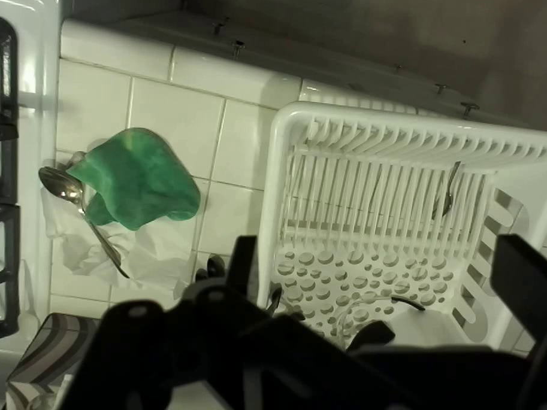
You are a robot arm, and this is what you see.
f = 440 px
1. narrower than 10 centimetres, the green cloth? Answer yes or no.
no
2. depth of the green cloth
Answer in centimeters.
55.5 centimetres
